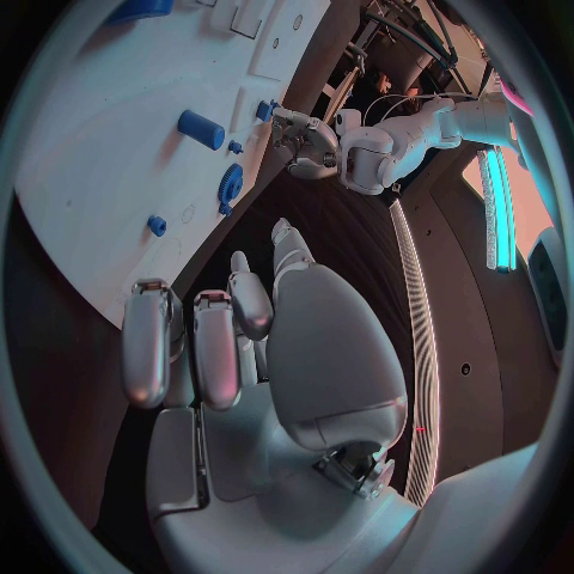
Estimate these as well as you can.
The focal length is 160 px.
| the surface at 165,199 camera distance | 12 cm |
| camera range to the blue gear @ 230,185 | 24 cm |
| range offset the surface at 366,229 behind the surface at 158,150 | 138 cm |
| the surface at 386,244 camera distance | 168 cm |
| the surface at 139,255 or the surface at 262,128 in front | The surface at 139,255 |
